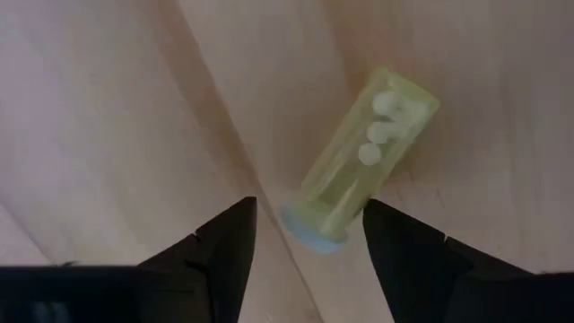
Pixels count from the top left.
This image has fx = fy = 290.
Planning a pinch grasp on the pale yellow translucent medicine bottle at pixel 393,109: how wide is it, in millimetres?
26 millimetres.
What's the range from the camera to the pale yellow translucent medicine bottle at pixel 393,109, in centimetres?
10.4 centimetres.
